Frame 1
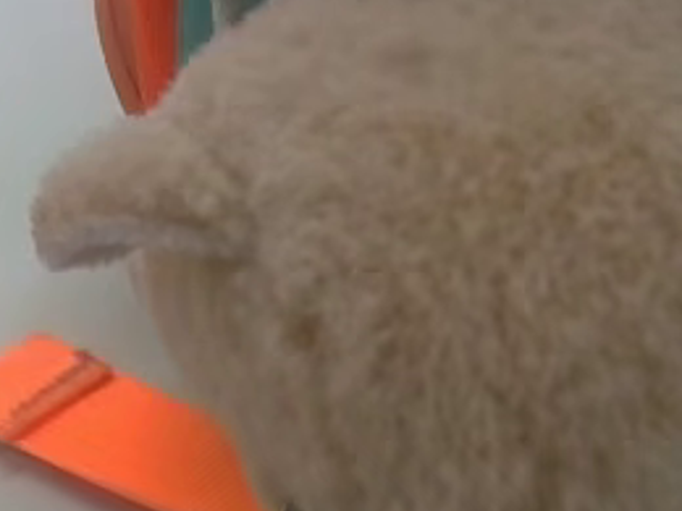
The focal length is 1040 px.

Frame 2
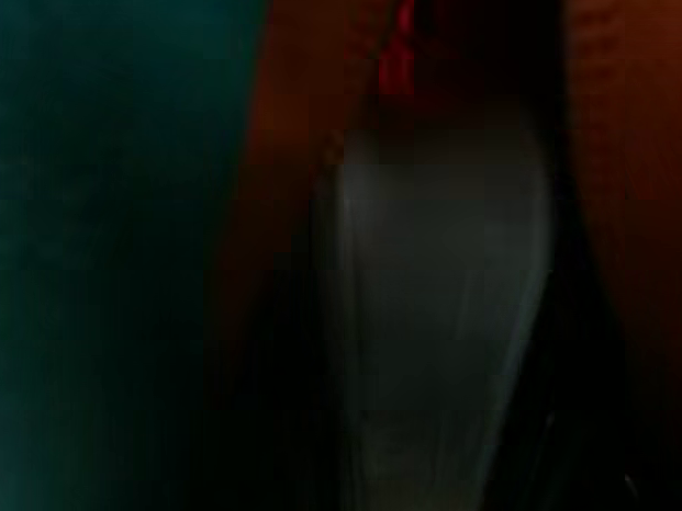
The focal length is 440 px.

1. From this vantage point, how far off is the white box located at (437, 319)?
0.055 meters
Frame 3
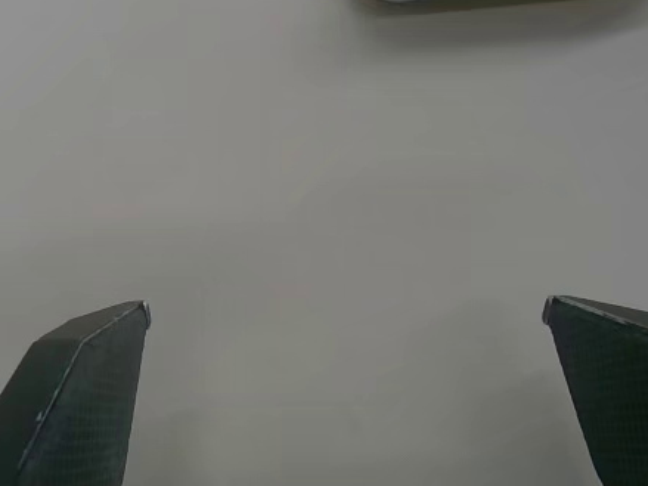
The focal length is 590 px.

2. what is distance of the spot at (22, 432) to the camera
0.058 meters
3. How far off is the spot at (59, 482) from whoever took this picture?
0.061 meters
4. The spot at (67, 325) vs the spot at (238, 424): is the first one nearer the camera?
yes
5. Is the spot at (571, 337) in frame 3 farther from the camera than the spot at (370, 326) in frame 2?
yes
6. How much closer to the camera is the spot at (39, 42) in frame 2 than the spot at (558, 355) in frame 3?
0.063 meters
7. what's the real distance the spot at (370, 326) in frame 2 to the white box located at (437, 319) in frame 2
0.010 meters
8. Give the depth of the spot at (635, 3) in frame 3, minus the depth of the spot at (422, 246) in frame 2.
0.106 meters
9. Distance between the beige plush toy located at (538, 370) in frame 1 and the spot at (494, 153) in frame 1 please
0.014 meters
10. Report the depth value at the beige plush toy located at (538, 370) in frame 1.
0.059 meters
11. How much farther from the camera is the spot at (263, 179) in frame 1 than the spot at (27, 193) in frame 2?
0.029 meters
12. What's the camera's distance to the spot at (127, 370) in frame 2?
0.042 meters
